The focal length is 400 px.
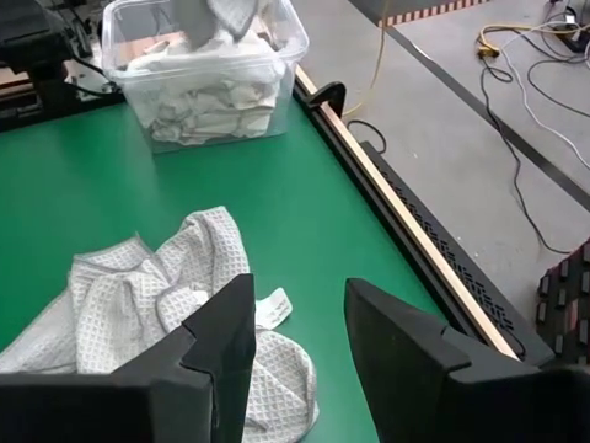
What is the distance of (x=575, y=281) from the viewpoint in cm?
120.8

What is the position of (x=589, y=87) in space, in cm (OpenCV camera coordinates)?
(156.2, -71.2, 224.2)

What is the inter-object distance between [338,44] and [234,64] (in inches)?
82.51

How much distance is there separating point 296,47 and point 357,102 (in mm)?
1632

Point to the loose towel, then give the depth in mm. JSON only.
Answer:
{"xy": [154, 313], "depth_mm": 406}

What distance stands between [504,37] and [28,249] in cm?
282.9

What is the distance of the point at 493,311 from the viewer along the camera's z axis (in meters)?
0.75

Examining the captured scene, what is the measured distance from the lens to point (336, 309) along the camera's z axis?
0.46 m

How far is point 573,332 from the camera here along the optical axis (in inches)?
43.35

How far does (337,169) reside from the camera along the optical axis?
0.58 meters

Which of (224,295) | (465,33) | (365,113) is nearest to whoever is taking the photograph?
(224,295)

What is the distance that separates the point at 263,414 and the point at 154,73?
39.3 cm

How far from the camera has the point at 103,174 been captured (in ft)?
1.82

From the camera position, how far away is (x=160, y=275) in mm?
441

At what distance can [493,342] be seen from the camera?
42.7 cm

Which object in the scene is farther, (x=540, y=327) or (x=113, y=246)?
(x=540, y=327)

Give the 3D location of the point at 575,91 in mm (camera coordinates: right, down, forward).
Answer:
(1476, -686, 2214)

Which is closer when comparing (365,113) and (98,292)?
(98,292)
